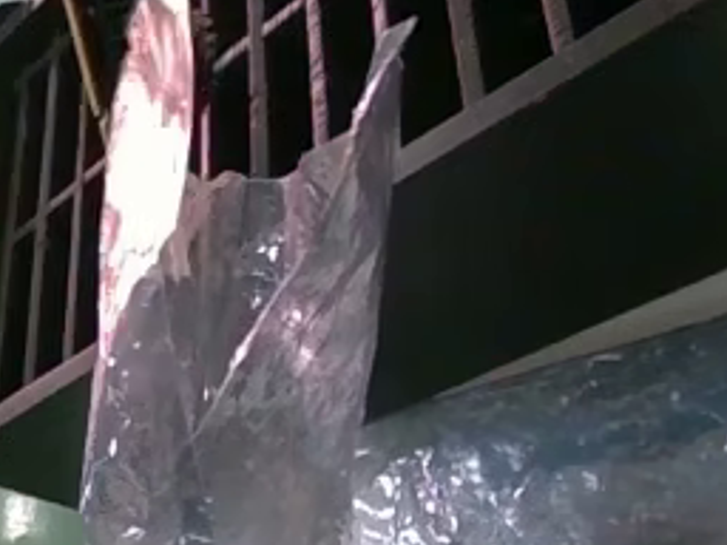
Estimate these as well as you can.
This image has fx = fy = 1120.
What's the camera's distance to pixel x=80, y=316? 60.0 centimeters, roughly.
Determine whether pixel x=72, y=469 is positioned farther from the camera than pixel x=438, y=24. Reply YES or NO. YES
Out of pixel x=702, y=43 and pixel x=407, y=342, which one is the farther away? pixel x=407, y=342
